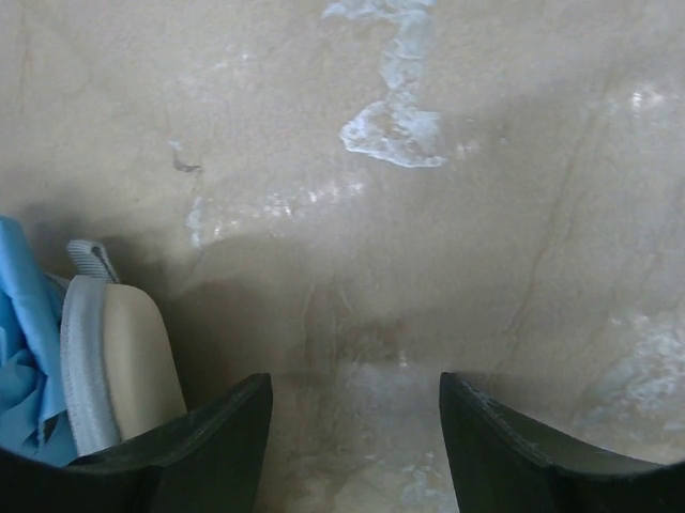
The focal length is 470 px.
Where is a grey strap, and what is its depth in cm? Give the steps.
Location: (91, 414)
Opposite edges: (61, 367), (103, 363)
Size in the image = √((103 - 61)² + (367 - 363)²) = 42 px
Physical size ≈ 1.1 cm
Depth = focal length · physical size / size in the image = 470 · 1.1 / 42 = 12.3 cm
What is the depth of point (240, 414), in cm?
11.1
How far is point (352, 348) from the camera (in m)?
0.16
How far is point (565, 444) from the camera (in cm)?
8.8
